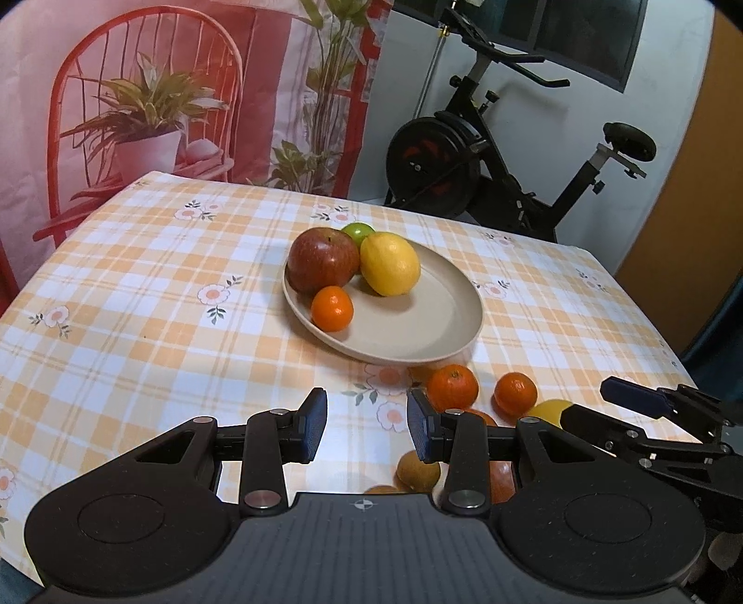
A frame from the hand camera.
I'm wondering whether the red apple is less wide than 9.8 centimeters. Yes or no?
yes
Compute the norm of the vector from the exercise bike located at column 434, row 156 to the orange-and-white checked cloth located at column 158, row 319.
around 133.3 centimeters
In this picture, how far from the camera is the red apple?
around 29.3 centimeters
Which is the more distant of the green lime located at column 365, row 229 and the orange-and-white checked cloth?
the green lime
